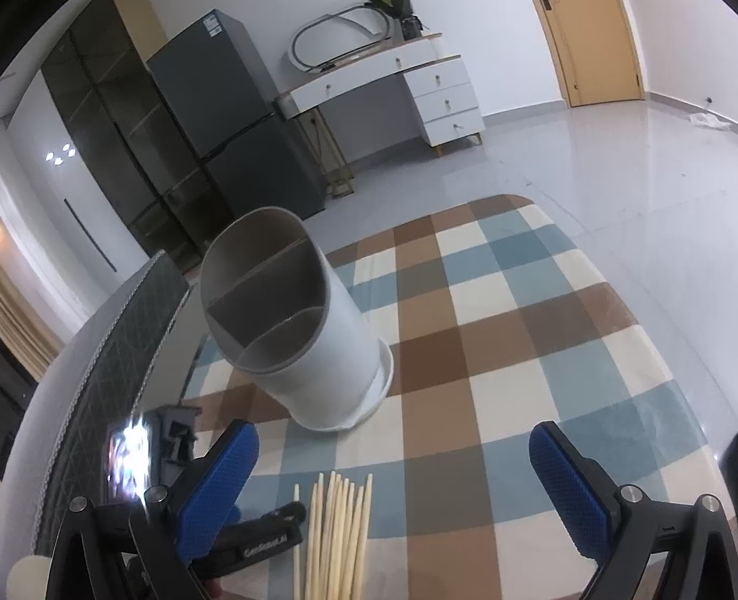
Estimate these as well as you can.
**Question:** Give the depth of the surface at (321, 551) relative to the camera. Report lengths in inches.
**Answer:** I'd say 7.8 in.

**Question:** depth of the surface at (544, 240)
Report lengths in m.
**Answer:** About 0.356 m from the camera.

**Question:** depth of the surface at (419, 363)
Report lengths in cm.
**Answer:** 30.5 cm, roughly.

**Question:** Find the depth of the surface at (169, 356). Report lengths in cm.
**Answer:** The surface at (169, 356) sits about 90.7 cm away.

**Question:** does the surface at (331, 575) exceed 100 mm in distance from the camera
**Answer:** yes

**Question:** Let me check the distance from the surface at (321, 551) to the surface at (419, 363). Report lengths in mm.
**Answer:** Roughly 193 mm in a straight line.

